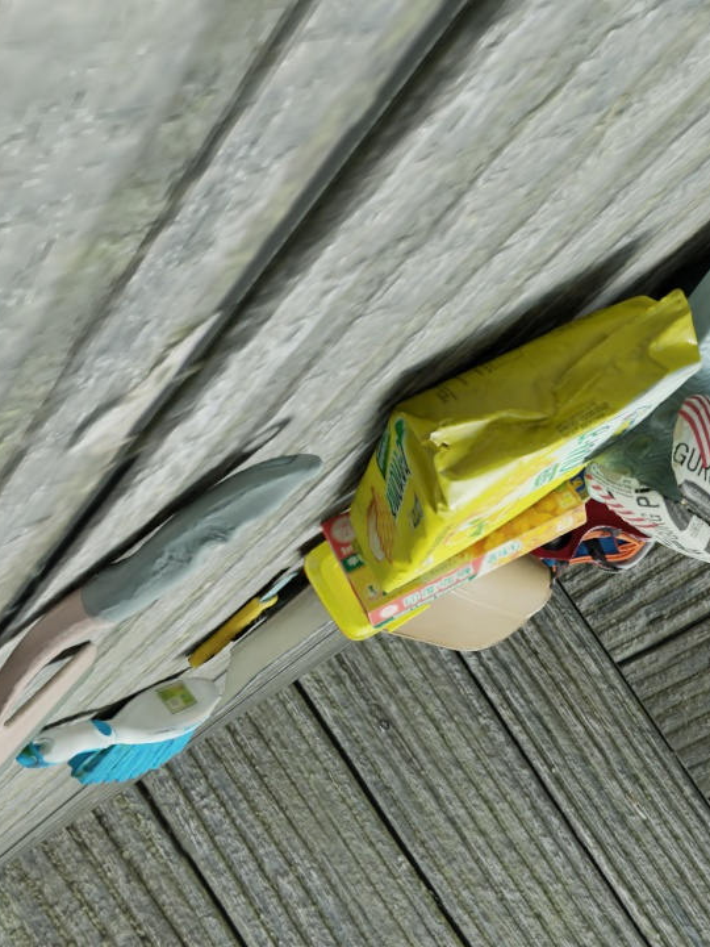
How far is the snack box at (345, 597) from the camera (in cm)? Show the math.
Edge pixels: (305, 557), (405, 623)
Physical span ≈ 8.6 cm
Apparent span = √((405 - 305)² + (623 - 557)²) = 120 px
Focal length ≈ 1210 px
Depth = focal length × physical span / apparent span = 1210 × 8.6 / 120 = 86.7 cm
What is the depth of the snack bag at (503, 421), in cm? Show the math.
Edge pixels: (352, 530), (692, 319)
Physical span ≈ 21.8 cm
Apparent span = √((692 - 352)² + (530 - 319)²) = 400 px
Depth = focal length × physical span / apparent span = 1210 × 21.8 / 400 = 65.9 cm
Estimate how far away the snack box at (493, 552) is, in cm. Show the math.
Edge pixels: (330, 616), (581, 477)
Physical span ≈ 18.7 cm
Apparent span = √((581 - 330)² + (616 - 477)²) = 287 px
Depth = focal length × physical span / apparent span = 1210 × 18.7 / 287 = 78.8 cm
